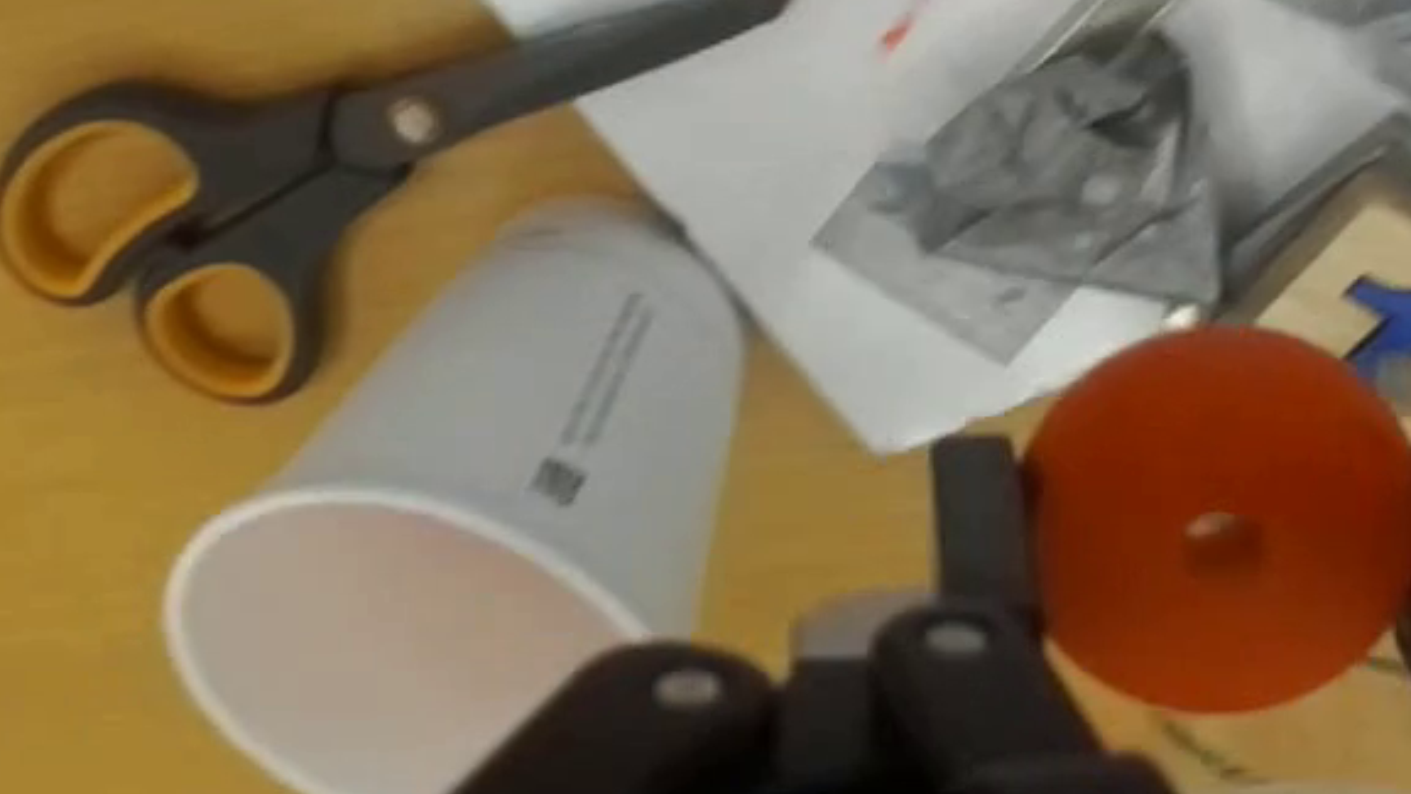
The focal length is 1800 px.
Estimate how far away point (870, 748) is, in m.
0.12
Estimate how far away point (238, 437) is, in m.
0.43
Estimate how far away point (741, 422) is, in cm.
39.8
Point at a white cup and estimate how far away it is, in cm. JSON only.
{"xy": [569, 422], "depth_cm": 30.2}
